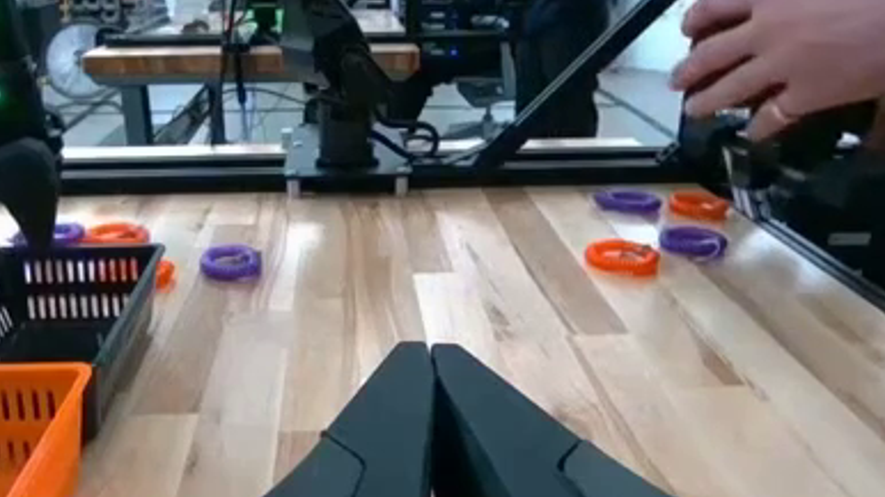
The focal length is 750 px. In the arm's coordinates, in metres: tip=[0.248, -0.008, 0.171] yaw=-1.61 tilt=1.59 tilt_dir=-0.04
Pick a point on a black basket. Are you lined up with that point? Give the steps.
Black basket: pixel (42, 305)
Where the gripper would land if it went straight down: below the image
Gap right in the image ≈ -0.233 m
Gap up in the image ≈ 0.354 m
Image right, in the arm's axes = (cos(yaw), sin(yaw)) = (cos(-1.61), sin(-1.61)) = (-0.039, -0.999)
Image up, in the arm's axes = (-sin(yaw), cos(yaw)) = (0.999, -0.039)
Move = gap right × image right + gap up × image up = -0.233 × (-0.039, -0.999) + 0.354 × (0.999, -0.039) = (0.363, 0.219) m
New position = tip + move = (0.248, -0.008) + (0.363, 0.219) = (0.611, 0.211) m
Distance to move = √(0.363² + 0.219²) = 0.424 m
Lined up (within 0.02 m)? 0.424 ≥ 0.02, so no
